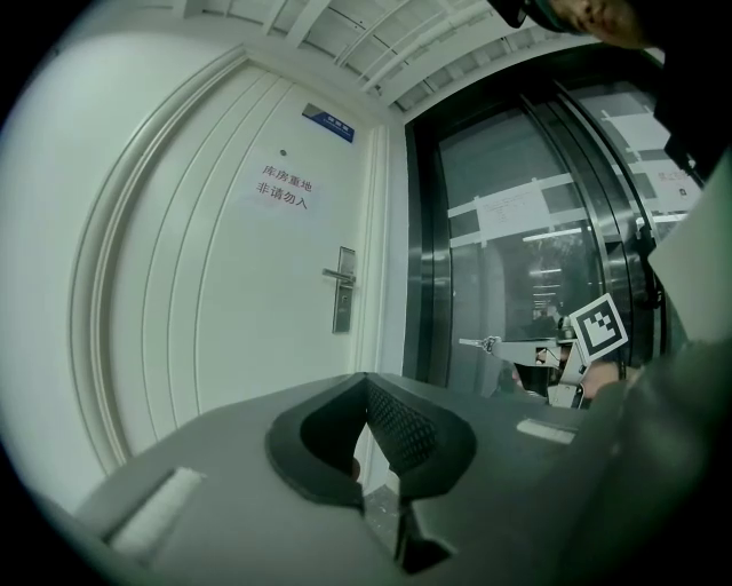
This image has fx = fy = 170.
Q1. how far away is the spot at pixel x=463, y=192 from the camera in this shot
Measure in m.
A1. approximately 0.785 meters

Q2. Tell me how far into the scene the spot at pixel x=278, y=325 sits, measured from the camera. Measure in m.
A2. approximately 0.486 meters

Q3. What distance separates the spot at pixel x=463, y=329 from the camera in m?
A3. approximately 0.700 meters

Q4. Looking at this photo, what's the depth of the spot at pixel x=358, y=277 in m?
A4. approximately 0.678 meters

